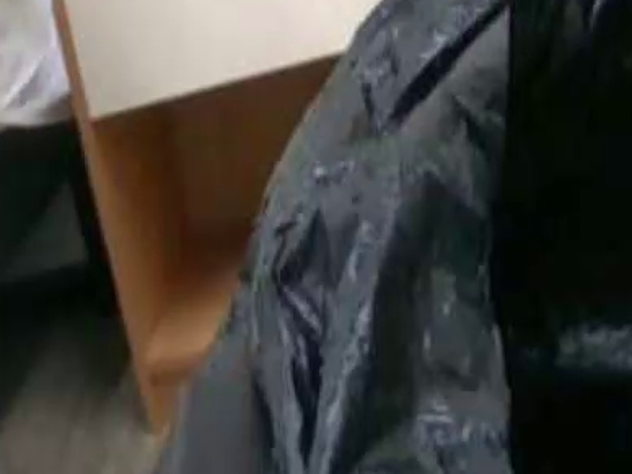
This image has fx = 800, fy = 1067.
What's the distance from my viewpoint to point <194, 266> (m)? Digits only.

0.983

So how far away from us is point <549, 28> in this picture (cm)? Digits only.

18.8

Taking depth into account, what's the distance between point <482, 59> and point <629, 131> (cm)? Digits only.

6.2

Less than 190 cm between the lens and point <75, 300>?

yes

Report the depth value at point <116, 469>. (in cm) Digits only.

80.7

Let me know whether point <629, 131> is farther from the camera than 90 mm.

yes

